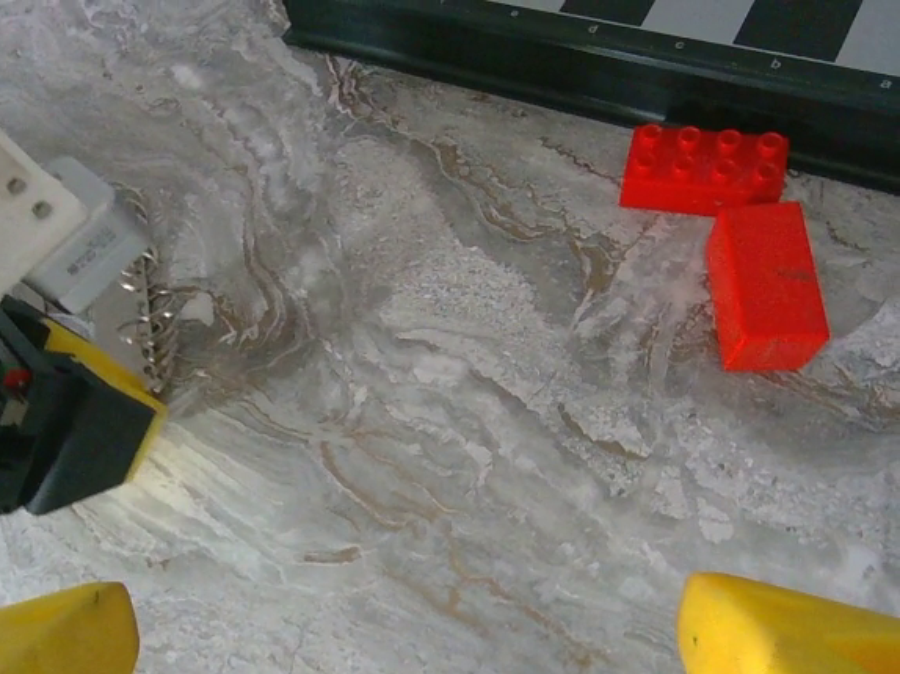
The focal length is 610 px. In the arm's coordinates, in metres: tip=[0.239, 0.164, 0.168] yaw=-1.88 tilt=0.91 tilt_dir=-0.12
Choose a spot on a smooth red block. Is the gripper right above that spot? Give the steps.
Smooth red block: at (767, 282)
Going straight down, the gripper lands at: (500, 642)
Gap right in the image ≈ 0.112 m
Gap up in the image ≈ 0.120 m
Image right, in the arm's axes = (cos(yaw), sin(yaw)) = (cos(-1.88), sin(-1.88)) = (-0.304, -0.953)
Image up, in the arm's axes = (-sin(yaw), cos(yaw)) = (0.953, -0.304)
Move = gap right × image right + gap up × image up = 0.112 × (-0.304, -0.953) + 0.120 × (0.953, -0.304) = (0.080, -0.143) m
New position = tip + move = (0.239, 0.164) + (0.080, -0.143) = (0.319, 0.021) m
Distance to move = √(0.080² + (-0.143)²) = 0.164 m
Lined up (within 0.02 m)? 0.164 ≥ 0.02, so no
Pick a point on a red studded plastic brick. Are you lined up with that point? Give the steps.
Red studded plastic brick: at (704, 165)
Going straight down, the gripper lands at: (500, 642)
Gap right in the image ≈ 0.106 m
Gap up in the image ≈ 0.187 m
Image right, in the arm's axes = (cos(yaw), sin(yaw)) = (cos(-1.88), sin(-1.88)) = (-0.304, -0.953)
Image up, in the arm's axes = (-sin(yaw), cos(yaw)) = (0.953, -0.304)
Move = gap right × image right + gap up × image up = 0.106 × (-0.304, -0.953) + 0.187 × (0.953, -0.304) = (0.146, -0.158) m
New position = tip + move = (0.239, 0.164) + (0.146, -0.158) = (0.385, 0.006) m
Distance to move = √(0.146² + (-0.158)²) = 0.215 m
Lined up (within 0.02 m)? 0.215 ≥ 0.02, so no
